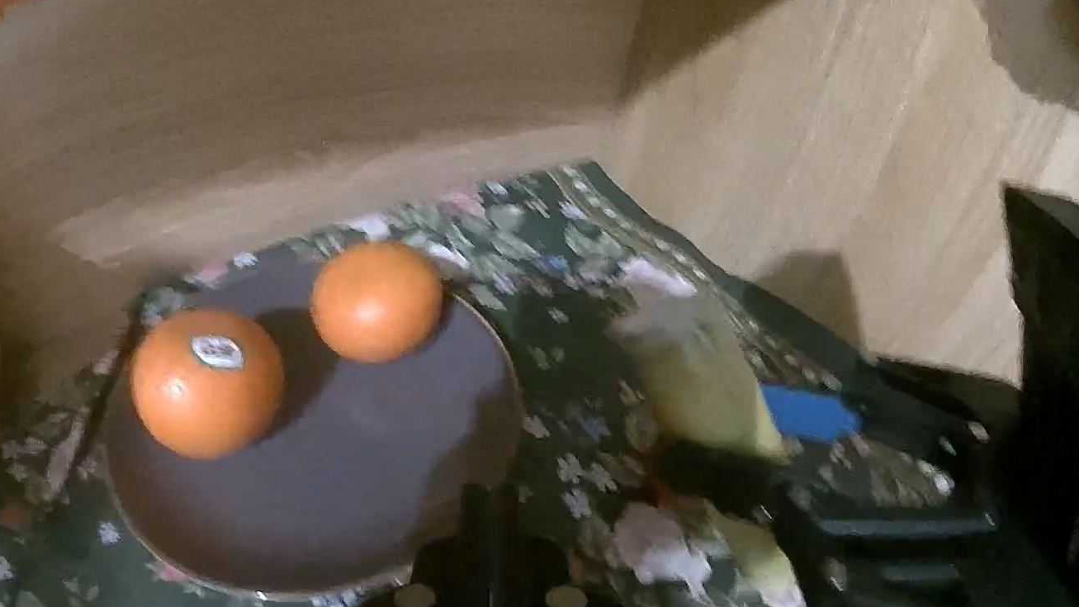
Find the true width of the small orange @ (376, 303).
2.4 inches.
For my depth test, please say which of the round brown plate @ (362, 467) and the sticker @ (220, 352) is the farther object.
The round brown plate.
How much distance separates the camera from the small orange @ (376, 303)?
8.7 inches.
